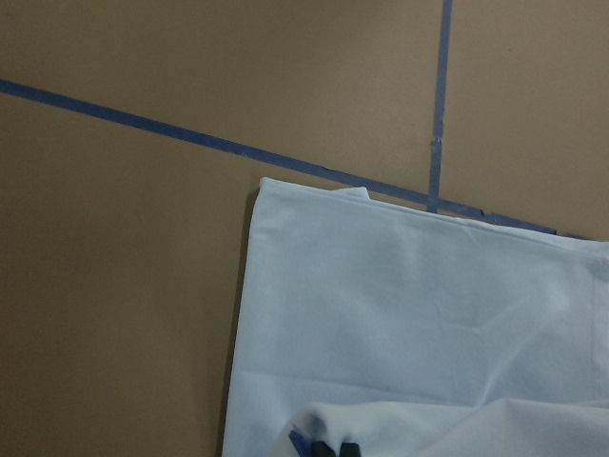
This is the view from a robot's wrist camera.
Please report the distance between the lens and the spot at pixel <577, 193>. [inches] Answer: 16.8 inches or so.
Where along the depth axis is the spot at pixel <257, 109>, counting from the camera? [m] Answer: 0.370 metres from the camera.
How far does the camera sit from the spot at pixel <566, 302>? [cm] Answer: Roughly 39.2 centimetres.
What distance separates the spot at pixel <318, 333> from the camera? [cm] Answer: It's 33.4 centimetres away.
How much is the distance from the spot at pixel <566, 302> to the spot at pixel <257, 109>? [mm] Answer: Around 319 millimetres.
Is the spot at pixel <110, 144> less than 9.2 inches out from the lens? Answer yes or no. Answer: no
